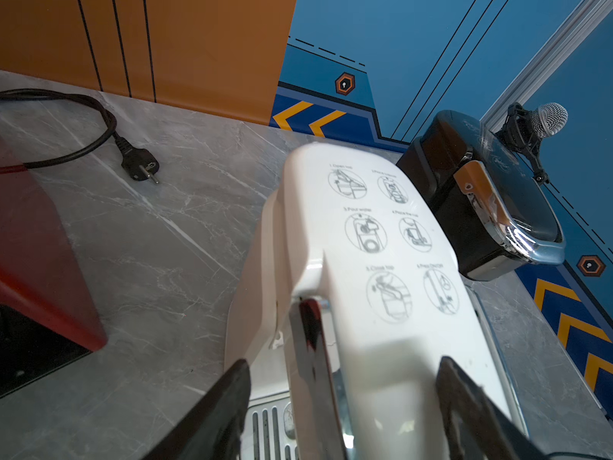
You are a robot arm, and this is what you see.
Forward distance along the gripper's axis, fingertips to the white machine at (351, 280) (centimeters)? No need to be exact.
3 centimetres
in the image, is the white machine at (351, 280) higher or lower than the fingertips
higher
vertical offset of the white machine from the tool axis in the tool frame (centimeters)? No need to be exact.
up by 2 centimetres
